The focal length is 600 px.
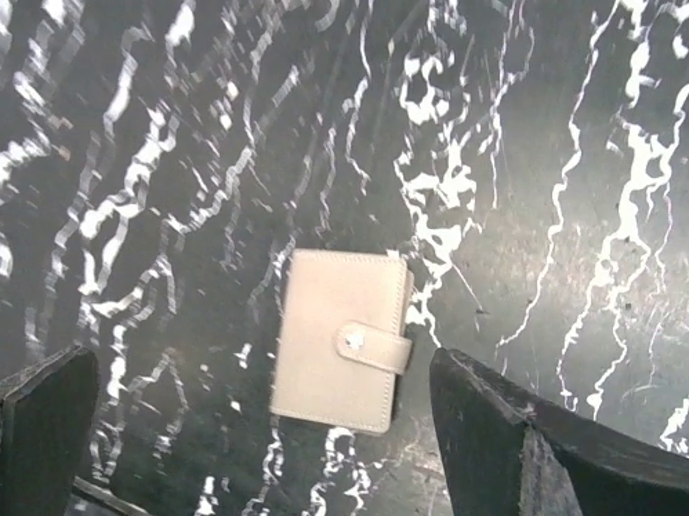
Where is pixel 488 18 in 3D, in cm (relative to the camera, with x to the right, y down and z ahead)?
(8.6, -14.5, 38.1)

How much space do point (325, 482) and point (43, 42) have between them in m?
0.405

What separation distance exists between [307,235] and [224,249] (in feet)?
0.199

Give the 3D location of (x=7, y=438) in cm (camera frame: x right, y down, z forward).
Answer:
(-5.7, 3.0, 9.4)

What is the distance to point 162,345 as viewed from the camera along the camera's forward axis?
1.359 feet

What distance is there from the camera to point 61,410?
0.119 metres

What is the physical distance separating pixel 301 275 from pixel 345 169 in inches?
2.98

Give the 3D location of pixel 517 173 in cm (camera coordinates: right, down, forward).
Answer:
(10.0, -5.0, 36.6)

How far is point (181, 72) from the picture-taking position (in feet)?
1.422

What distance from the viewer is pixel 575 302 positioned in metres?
0.350

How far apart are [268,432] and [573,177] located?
0.244 m

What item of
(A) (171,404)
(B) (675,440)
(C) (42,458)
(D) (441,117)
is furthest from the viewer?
(A) (171,404)

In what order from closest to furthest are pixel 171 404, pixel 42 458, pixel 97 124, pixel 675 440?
pixel 42 458 → pixel 675 440 → pixel 171 404 → pixel 97 124

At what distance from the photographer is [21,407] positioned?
10.0 centimetres

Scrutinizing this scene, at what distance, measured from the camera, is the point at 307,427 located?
1.252ft

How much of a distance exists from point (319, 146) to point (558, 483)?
13.34 inches

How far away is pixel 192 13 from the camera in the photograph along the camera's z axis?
0.436 meters

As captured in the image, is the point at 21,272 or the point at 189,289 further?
the point at 21,272

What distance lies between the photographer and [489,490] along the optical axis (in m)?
0.106

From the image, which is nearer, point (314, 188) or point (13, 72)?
point (314, 188)

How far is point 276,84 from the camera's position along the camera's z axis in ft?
1.354

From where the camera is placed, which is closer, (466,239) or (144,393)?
(466,239)

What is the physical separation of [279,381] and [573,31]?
27.2cm
